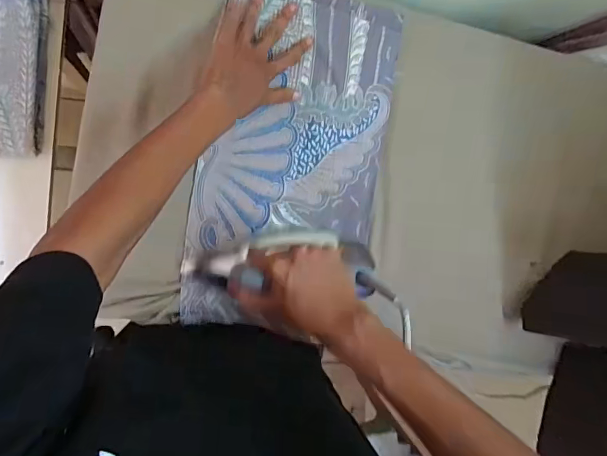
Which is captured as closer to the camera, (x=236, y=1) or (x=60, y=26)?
(x=236, y=1)

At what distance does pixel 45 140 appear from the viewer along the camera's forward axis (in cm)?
56.3

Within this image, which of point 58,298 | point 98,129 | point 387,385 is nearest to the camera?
point 58,298

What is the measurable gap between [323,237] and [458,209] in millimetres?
251

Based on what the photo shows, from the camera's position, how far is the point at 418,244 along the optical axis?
28.56 inches

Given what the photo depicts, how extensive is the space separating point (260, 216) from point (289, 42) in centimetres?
22.7

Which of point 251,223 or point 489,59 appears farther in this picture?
point 489,59

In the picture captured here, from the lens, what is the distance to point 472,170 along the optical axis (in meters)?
0.672

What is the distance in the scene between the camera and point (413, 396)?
15.97 inches

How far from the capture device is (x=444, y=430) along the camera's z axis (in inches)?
15.32

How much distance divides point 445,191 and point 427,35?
10.52 inches

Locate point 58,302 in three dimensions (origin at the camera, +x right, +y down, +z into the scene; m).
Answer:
(-0.169, 0.051, 0.277)

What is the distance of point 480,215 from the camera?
0.669 m

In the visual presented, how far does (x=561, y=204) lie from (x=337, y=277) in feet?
1.383

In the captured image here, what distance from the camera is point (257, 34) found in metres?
0.519

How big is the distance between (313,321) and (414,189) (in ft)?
1.284

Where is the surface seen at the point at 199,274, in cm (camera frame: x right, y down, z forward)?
(-13.1, 5.7, 52.0)

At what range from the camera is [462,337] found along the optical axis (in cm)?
70.3

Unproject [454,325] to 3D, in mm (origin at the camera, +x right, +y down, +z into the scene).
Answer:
(231, 150, 709)

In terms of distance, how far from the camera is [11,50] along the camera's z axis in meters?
0.521

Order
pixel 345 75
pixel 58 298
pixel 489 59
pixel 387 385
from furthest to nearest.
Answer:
1. pixel 489 59
2. pixel 345 75
3. pixel 387 385
4. pixel 58 298

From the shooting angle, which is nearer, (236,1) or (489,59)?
(236,1)

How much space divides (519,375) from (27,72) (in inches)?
32.78
